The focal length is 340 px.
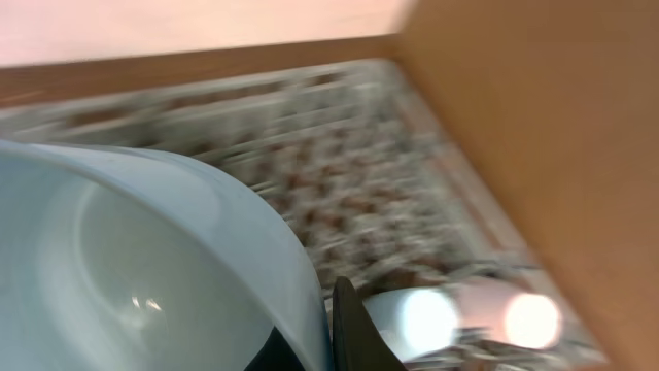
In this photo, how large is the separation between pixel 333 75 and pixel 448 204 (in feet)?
0.796

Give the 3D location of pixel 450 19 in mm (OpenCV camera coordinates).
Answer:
(222, -295, 594)

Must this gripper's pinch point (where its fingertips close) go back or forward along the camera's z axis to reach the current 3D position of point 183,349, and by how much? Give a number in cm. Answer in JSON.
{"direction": "forward", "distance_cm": 2.7}

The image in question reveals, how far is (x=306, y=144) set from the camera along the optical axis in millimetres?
478

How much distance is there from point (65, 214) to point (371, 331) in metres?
0.102

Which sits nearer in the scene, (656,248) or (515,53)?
(656,248)

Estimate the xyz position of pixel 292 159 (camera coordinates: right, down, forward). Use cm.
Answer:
(-4.6, -3.4, 46.1)

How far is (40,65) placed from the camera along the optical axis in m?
0.437

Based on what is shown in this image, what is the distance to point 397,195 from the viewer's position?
479 mm

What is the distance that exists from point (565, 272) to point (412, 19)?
21.19 inches

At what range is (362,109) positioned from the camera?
1.734 ft

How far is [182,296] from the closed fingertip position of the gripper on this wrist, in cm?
5.8

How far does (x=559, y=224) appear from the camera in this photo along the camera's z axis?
1.751ft

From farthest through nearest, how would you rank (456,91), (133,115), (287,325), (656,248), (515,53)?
(456,91) → (515,53) → (656,248) → (133,115) → (287,325)

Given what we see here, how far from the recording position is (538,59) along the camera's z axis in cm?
49.2

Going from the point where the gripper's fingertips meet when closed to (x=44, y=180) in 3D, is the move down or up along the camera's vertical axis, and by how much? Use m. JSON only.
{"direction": "up", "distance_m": 0.036}

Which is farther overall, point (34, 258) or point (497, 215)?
point (497, 215)

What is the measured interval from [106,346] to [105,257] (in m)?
0.032

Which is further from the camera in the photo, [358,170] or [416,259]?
[358,170]

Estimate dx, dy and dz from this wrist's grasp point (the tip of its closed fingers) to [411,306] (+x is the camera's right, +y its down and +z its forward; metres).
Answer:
(0.081, 0.081, 0.220)

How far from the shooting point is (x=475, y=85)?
589mm

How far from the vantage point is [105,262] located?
11.7cm

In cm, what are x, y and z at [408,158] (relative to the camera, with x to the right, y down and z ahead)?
(12.1, -3.8, 49.4)

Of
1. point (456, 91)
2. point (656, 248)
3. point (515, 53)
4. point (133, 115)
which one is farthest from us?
point (456, 91)

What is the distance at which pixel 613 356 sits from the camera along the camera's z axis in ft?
1.621

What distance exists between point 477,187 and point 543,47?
0.780 ft

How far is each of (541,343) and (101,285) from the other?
15.91 inches
